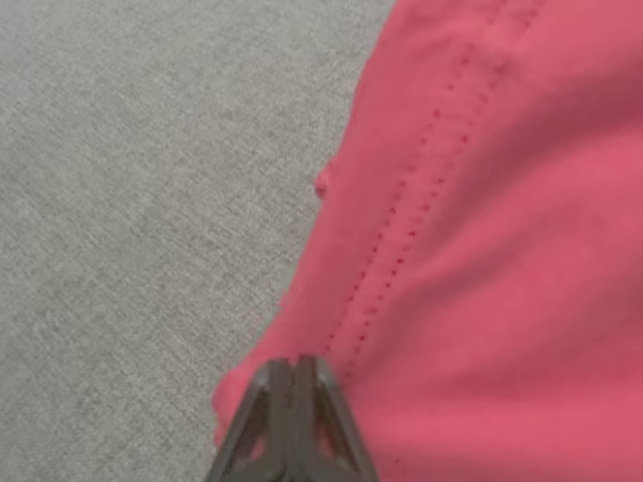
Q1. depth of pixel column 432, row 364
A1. 9 cm.

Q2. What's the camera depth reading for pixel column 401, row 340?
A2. 10 cm.

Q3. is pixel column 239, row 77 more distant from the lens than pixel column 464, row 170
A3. Yes.

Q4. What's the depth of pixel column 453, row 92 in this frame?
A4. 11 cm.

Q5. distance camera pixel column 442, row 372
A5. 9 cm.

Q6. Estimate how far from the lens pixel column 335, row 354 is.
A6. 10 cm.

